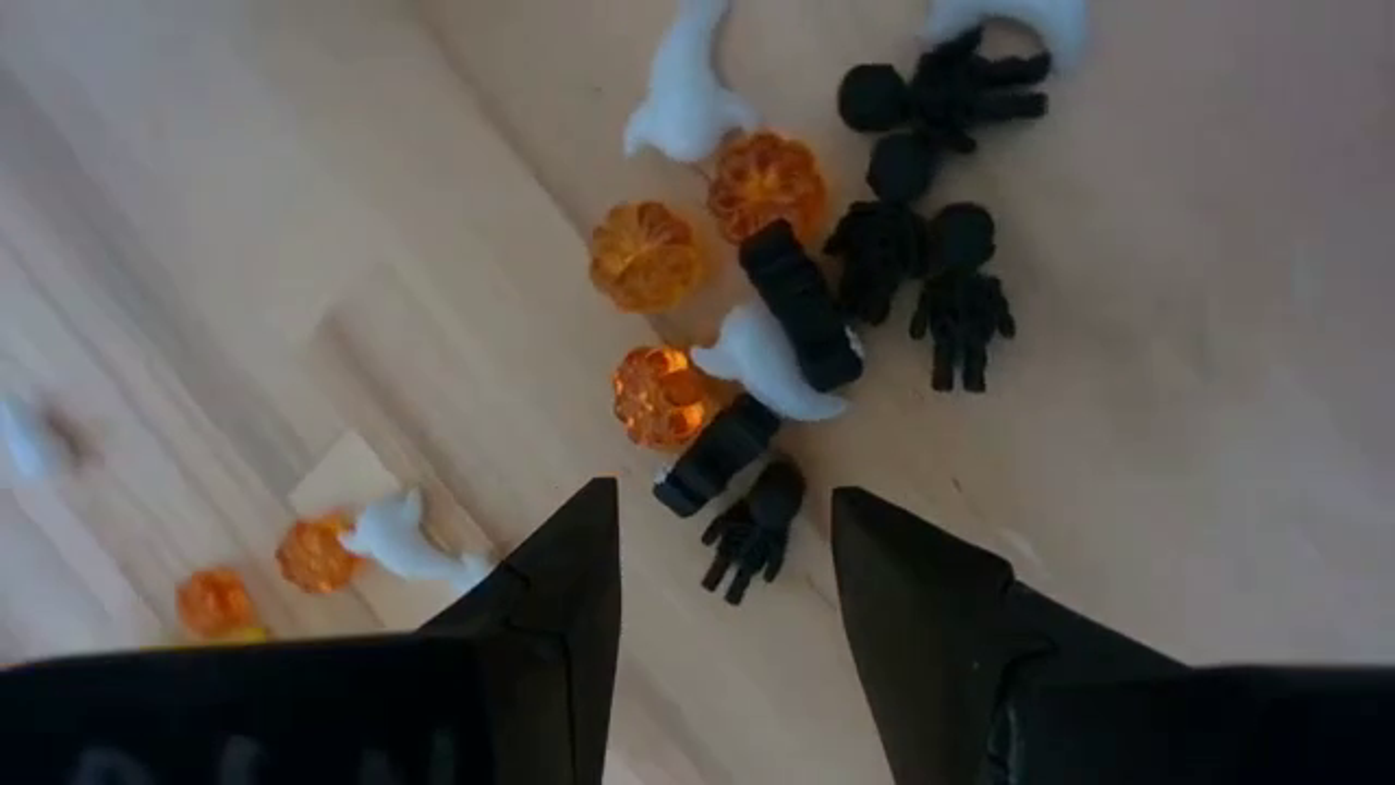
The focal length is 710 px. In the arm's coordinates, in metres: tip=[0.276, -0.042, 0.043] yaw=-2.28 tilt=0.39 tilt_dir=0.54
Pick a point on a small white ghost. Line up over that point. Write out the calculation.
Small white ghost: at (689, 110)
Going straight down, the gripper lands at: (831, 438)
Error right in the image ≈ -0.027 m
Error up in the image ≈ 0.067 m
Image right, in the arm's axes = (cos(yaw), sin(yaw)) = (cos(-2.28), sin(-2.28)) = (-0.651, -0.759)
Image up, in the arm's axes = (-sin(yaw), cos(yaw)) = (0.759, -0.651)
Move = error right × image right + error up × image up = -0.027 × (-0.651, -0.759) + 0.067 × (0.759, -0.651) = (0.068, -0.023) m
New position = tip + move = (0.276, -0.042) + (0.068, -0.023) = (0.344, -0.065) m
Length of the move = √(0.068² + (-0.023)²) = 0.072 m
Lined up before moving (within 0.02 m)? 0.072 ≥ 0.02, so no
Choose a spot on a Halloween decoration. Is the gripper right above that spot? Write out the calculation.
Halloween decoration: at (748, 533)
Going straight down, the gripper lands at: (831, 438)
Error right in the image ≈ -0.016 m
Error up in the image ≈ -0.020 m
Image right, in the arm's axes = (cos(yaw), sin(yaw)) = (cos(-2.28), sin(-2.28)) = (-0.651, -0.759)
Image up, in the arm's axes = (-sin(yaw), cos(yaw)) = (0.759, -0.651)
Move = error right × image right + error up × image up = -0.016 × (-0.651, -0.759) + (-0.020) × (0.759, -0.651) = (-0.005, 0.025) m
New position = tip + move = (0.276, -0.042) + (-0.005, 0.025) = (0.271, -0.017) m
Length of the move = √((-0.005)² + 0.025²) = 0.025 m
Lined up (within 0.02 m)? 0.025 ≥ 0.02, so no
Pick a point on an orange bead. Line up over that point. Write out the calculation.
Orange bead: at (768, 186)
Going straight down, the gripper lands at: (831, 438)
Error right in the image ≈ -0.012 m
Error up in the image ≈ 0.052 m
Image right, in the arm's axes = (cos(yaw), sin(yaw)) = (cos(-2.28), sin(-2.28)) = (-0.651, -0.759)
Image up, in the arm's axes = (-sin(yaw), cos(yaw)) = (0.759, -0.651)
Move = error right × image right + error up × image up = -0.012 × (-0.651, -0.759) + 0.052 × (0.759, -0.651) = (0.047, -0.025) m
New position = tip + move = (0.276, -0.042) + (0.047, -0.025) = (0.323, -0.067) m
Length of the move = √(0.047² + (-0.025)²) = 0.053 m
Lined up before moving (within 0.02 m)? 0.053 ≥ 0.02, so no
